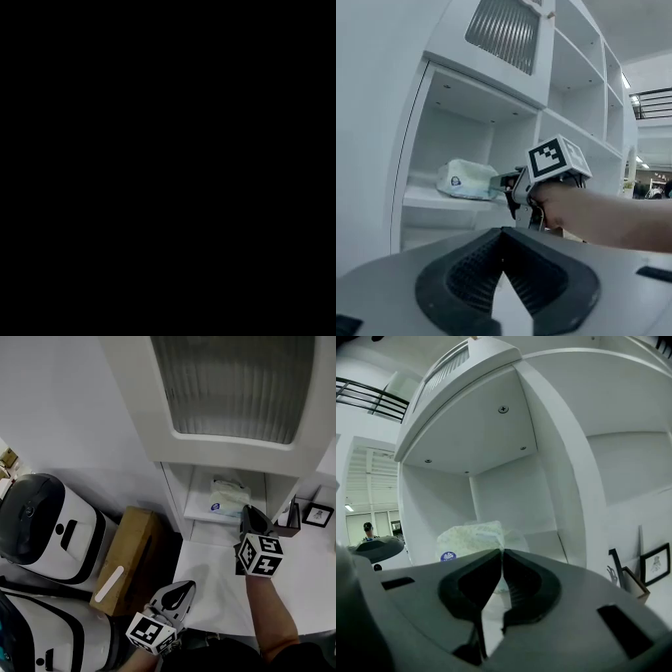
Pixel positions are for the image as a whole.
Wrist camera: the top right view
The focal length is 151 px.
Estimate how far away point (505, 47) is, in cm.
30.7
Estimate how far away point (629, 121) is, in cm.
148.1
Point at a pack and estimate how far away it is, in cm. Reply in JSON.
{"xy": [467, 178], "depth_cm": 30.6}
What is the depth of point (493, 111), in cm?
40.8
